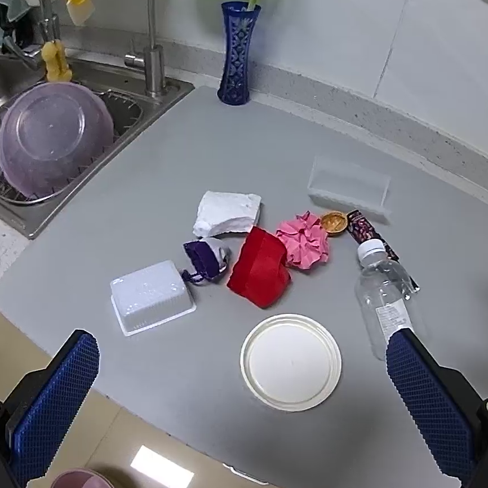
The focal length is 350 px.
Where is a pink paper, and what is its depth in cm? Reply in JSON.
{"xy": [304, 236], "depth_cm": 36.9}
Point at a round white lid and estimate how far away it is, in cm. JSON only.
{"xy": [288, 355], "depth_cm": 32.1}
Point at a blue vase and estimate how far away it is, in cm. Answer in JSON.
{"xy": [238, 20], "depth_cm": 43.7}
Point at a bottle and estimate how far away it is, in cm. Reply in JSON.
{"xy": [385, 284], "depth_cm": 38.1}
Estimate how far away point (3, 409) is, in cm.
6.2
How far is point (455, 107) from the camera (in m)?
0.45
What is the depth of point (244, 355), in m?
0.31
